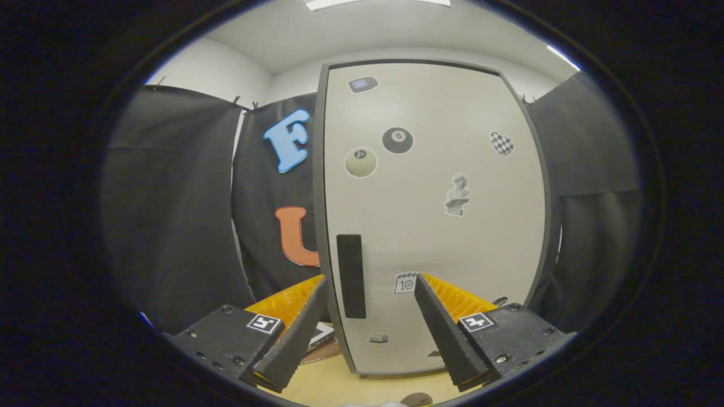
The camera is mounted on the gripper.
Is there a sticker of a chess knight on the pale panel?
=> Yes, there is a grey chess knight sticker on the panel.
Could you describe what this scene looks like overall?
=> A gripper with two dark fingers and yellow-orange parts faces a pale, dark-framed panel dotted with stickers. Black curtains hang around it, with a blue and an orange letter on the left, and white walls and ceiling show above.
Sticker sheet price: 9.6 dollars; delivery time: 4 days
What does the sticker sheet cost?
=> The sticker sheet costs 9.6 dollars.
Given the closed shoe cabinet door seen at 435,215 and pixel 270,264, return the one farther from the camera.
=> pixel 270,264
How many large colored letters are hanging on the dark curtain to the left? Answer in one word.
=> Two
